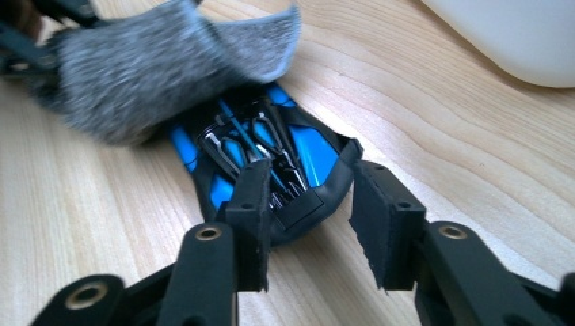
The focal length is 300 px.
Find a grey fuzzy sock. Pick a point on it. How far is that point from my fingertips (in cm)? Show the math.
Where the fingertips would meet: pixel (310, 180), depth: about 11.2 cm
Grey fuzzy sock: pixel (147, 64), depth: about 15.0 cm
Ahead = object depth - fingertip depth = 15.0 - 11.2 = 3.8 cm
Right of the fingertips: about -8.0 cm
Down from the fingertips: about -5.7 cm
Distance = sqrt(ahead^2 + right^2 + down^2) = sqrt(3.8^2 + (-8.0)^2 + (-5.7)^2) = 10.5 cm
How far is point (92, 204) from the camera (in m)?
0.168
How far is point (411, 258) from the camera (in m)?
0.072
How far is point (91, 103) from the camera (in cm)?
15.1
